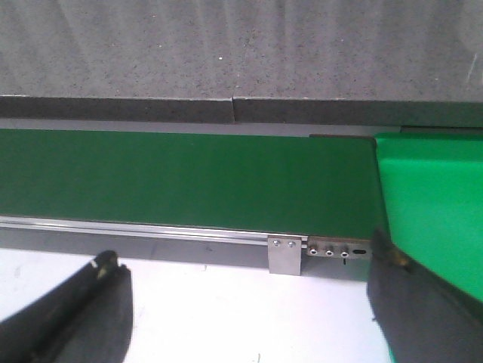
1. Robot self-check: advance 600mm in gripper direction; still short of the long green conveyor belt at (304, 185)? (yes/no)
No.
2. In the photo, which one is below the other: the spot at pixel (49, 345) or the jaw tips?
The spot at pixel (49, 345).
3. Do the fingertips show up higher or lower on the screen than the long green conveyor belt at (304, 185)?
Lower.
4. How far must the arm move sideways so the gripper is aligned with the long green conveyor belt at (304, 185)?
Right 66mm.
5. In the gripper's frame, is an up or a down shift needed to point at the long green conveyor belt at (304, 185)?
Down.
